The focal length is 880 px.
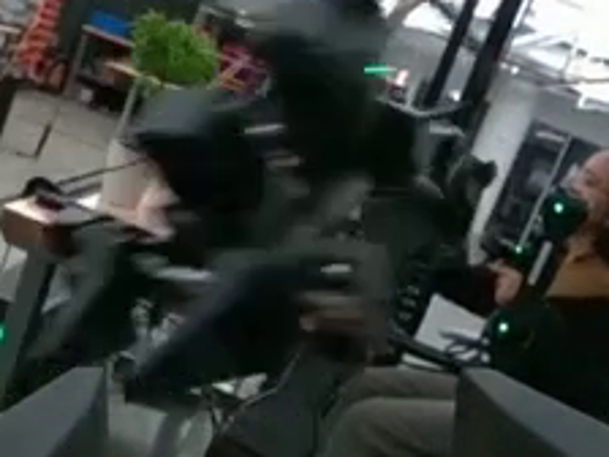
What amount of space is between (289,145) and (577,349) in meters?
1.65

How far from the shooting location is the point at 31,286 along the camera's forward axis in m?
1.82

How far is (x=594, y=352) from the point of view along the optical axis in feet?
6.30

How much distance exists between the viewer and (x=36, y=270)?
1.81 metres

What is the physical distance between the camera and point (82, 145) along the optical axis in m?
5.35

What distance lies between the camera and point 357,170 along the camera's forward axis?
417mm

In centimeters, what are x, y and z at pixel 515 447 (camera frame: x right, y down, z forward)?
(2.1, 2.2, 9.1)

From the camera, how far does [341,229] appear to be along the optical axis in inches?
16.56

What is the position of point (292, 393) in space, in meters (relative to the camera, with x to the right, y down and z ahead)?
(-0.011, 0.123, 0.654)

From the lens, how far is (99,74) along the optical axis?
5.35 meters

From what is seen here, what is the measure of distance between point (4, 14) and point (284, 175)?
532.2 centimetres

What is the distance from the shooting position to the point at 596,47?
4978mm

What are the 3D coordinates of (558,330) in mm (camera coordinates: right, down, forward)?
(531, 217, 1916)

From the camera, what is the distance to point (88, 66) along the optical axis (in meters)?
5.33
